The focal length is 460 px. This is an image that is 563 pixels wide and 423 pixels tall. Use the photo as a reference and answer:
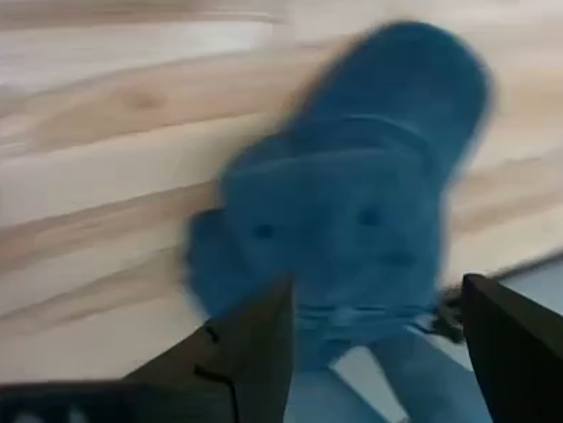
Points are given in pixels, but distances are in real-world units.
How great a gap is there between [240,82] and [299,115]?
0.148ft

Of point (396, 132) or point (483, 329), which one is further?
point (396, 132)

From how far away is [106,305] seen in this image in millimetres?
368

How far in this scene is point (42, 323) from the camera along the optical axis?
14.22 inches

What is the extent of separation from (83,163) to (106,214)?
3.9cm

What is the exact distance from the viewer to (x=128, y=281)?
36.2 cm

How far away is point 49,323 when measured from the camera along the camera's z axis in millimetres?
363

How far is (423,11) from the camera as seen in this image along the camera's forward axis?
0.317m

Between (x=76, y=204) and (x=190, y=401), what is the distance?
0.990ft

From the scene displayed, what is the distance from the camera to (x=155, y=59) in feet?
0.954

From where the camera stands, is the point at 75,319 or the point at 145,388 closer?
the point at 145,388

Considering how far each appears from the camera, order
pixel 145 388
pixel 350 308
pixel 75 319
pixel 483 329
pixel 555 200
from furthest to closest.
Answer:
pixel 555 200 > pixel 75 319 > pixel 350 308 > pixel 483 329 > pixel 145 388

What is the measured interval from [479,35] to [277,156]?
0.640 ft

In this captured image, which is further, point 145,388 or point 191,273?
point 191,273

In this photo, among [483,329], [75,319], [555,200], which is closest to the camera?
[483,329]

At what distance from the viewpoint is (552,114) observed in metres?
0.395

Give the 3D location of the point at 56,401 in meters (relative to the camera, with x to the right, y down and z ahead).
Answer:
(-0.017, 0.015, 0.038)

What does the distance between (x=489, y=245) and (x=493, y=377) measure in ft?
1.359

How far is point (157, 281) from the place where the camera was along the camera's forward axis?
369 millimetres

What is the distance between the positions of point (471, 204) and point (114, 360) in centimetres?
34.7

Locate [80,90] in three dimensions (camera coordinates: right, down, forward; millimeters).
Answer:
(-118, -72, 289)

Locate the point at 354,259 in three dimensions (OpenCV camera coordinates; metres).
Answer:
(0.044, 0.028, 0.266)

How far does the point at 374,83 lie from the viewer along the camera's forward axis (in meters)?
0.306
